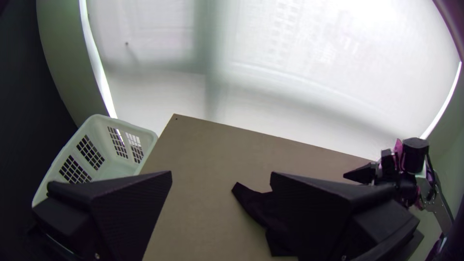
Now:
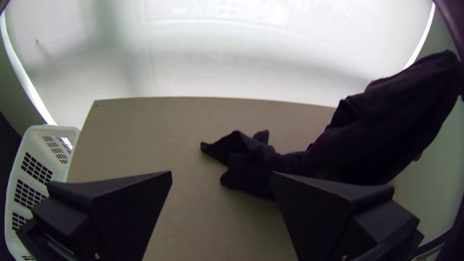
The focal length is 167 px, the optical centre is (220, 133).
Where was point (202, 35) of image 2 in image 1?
[277, 85]
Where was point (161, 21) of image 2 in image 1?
[248, 66]
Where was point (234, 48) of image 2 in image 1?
[298, 99]
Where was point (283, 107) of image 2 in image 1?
[326, 152]
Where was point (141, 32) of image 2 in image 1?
[230, 70]
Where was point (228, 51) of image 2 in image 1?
[293, 101]
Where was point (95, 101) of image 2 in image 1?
[174, 114]
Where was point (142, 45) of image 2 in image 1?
[228, 80]
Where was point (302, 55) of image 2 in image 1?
[347, 111]
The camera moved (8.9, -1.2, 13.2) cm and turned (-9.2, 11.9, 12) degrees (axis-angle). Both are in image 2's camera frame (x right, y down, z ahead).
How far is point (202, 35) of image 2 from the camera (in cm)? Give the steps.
Same point in image 1: (277, 85)
Lens distortion: too large to triangulate
Estimated depth ≈ 40.4 cm
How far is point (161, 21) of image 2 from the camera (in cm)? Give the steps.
Same point in image 1: (248, 66)
Lens distortion: too large to triangulate
Estimated depth ≈ 34.8 cm
